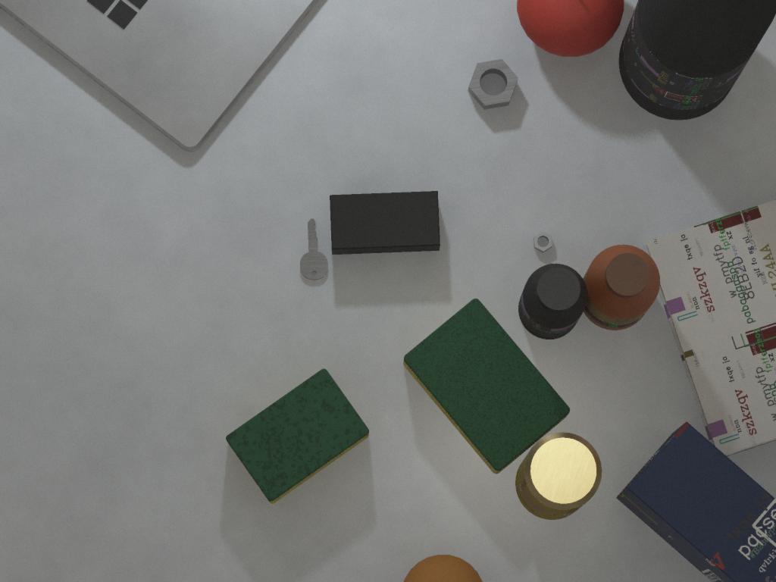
Give the depth of the nut near (500, 70) relative to the camera. I need it in m. A rough figure will do. Number only.
2.2
Estimate how far from the lens the surface at (650, 534) is. I need it in m. A rough figure will do. Number only.
2.1
what is distance of the bottle near (552, 301) to the camera
I need it in m. A rough figure will do. Number only.
2.1
How far is the surface at (683, 540) from where the picture was taken? I need it in m. A rough figure will do. Number only.
2.1
Next, the distance between the bottle near (552, 301) and the key near (313, 257). I need it in m. A rough figure will do. Number only.
0.2
If you stretched a string from the surface at (539, 208) straight to the surface at (68, 290), how long would it be? I need it in m. A rough figure will do. Number only.
0.4
What distance is the key near (313, 257) from the camera at? I need it in m. A rough figure will do. Number only.
2.2
